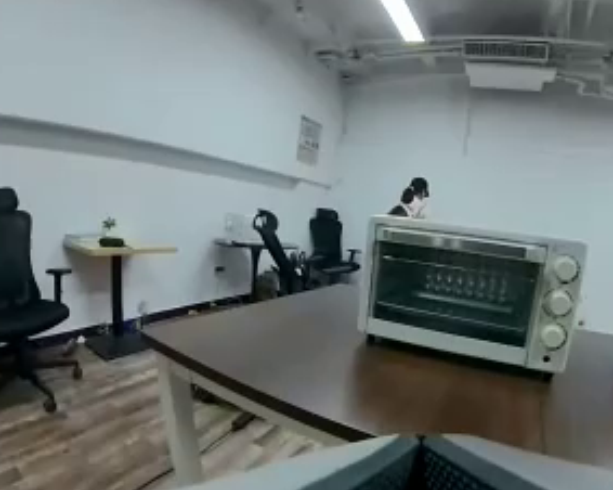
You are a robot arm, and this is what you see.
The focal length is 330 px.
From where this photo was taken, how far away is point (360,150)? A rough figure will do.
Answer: 449 cm
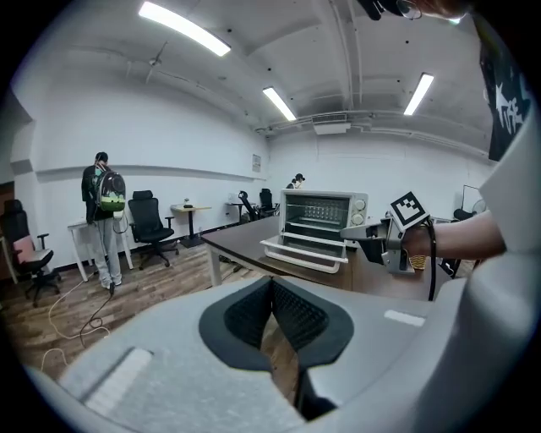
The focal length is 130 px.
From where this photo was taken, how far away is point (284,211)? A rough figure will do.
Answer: 68 cm
